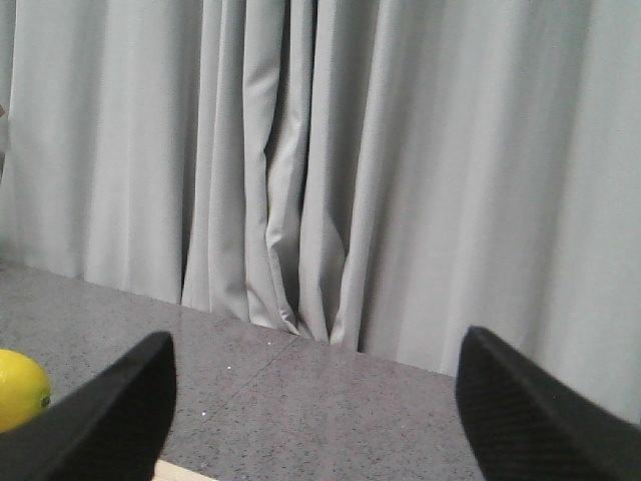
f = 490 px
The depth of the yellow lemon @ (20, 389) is 37.8cm.
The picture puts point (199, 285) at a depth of 74.5cm.
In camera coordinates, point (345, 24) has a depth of 61.8cm.
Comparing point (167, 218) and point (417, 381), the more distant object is point (167, 218).
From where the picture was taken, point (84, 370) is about 54.4cm away.
